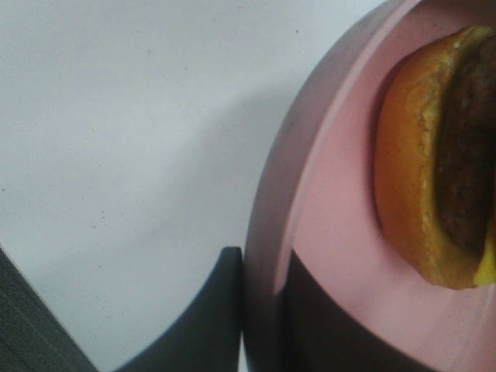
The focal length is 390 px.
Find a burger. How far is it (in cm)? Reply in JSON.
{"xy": [415, 163], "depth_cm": 14.0}
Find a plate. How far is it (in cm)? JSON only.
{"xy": [334, 193], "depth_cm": 14.2}
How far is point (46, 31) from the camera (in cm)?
18.7
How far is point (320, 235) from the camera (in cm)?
13.9
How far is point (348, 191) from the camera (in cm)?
14.7
